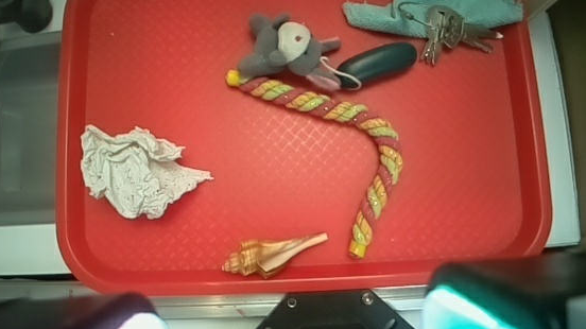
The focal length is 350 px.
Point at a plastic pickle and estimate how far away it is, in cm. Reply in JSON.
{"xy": [376, 62], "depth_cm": 29.5}
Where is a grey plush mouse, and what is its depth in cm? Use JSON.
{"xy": [287, 48], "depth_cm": 28.0}
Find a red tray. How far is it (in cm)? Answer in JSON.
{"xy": [170, 50], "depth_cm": 31.0}
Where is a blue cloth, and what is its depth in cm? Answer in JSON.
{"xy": [445, 1], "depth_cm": 30.3}
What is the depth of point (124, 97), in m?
0.307
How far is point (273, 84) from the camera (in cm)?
29.9
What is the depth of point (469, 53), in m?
0.311
